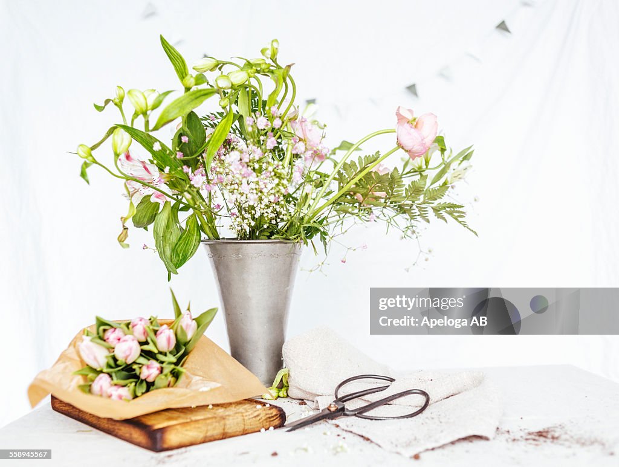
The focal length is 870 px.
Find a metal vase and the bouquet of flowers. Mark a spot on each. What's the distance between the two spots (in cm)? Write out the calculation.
Metal vase: pixel (256, 297), depth ≈ 129.2 cm
Bouquet of flowers: pixel (265, 163), depth ≈ 127.1 cm
Offset across the image ≈ 19.8 cm
Depth offset = 129.2 - 127.1 = 2.1 cm
Straight-line distance = √(offset across the image² + depth offset²) = √(19.8² + 2.1²) = 19.9 cm
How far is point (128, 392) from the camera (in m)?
1.10
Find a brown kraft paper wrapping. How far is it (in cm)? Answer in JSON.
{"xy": [187, 390], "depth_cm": 111.3}
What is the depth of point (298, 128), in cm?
132.4
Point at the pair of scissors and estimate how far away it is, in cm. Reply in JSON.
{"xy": [361, 411], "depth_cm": 118.6}
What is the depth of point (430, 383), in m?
1.25
